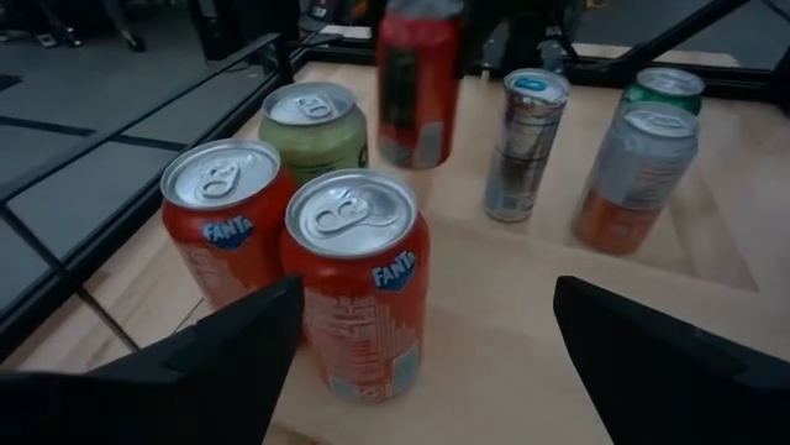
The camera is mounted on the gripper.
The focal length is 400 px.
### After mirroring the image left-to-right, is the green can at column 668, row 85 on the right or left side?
left

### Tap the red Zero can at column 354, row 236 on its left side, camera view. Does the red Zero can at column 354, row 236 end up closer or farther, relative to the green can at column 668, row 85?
closer

